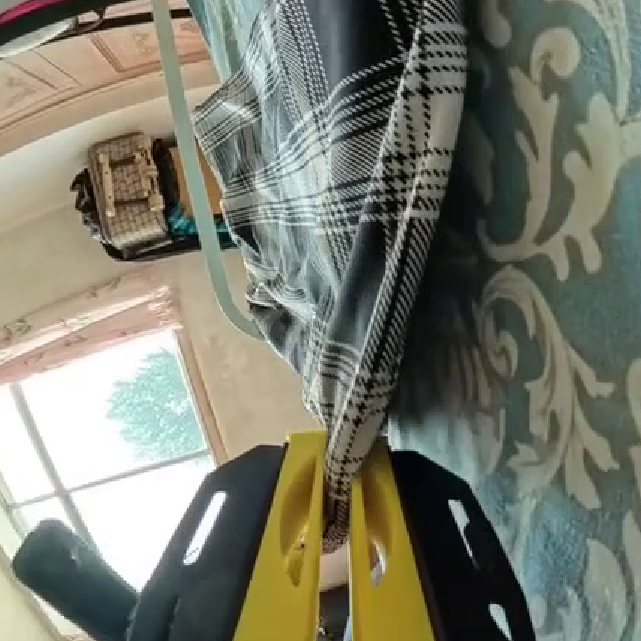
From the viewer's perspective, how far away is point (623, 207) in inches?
2.99

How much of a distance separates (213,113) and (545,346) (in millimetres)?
395

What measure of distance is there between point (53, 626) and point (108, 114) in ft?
14.30

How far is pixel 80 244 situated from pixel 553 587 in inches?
126.08

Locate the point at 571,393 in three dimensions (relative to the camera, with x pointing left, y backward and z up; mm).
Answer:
(-66, -99, -16)

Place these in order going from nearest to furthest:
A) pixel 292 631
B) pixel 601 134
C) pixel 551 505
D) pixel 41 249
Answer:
pixel 292 631 < pixel 601 134 < pixel 551 505 < pixel 41 249

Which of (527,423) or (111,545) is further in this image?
(111,545)

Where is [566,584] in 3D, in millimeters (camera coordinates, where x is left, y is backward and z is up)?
(-77, -98, -76)

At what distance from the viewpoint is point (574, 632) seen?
9.2 centimetres

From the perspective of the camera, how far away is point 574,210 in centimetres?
9.1

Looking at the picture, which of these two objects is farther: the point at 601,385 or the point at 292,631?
the point at 601,385

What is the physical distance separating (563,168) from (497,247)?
35 millimetres

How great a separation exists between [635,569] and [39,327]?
3339mm

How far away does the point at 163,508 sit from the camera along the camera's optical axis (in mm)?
3294

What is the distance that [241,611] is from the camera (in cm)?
5.9

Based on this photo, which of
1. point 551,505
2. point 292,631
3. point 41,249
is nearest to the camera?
point 292,631

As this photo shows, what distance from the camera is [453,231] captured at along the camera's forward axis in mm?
144

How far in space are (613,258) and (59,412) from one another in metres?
3.71

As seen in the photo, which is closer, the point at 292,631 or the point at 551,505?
the point at 292,631

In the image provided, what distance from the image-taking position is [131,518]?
326.0 cm

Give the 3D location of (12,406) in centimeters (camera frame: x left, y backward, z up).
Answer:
(255.8, -293.7, -53.7)

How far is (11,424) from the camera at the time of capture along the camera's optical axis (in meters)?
2.96

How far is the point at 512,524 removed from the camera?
0.13m
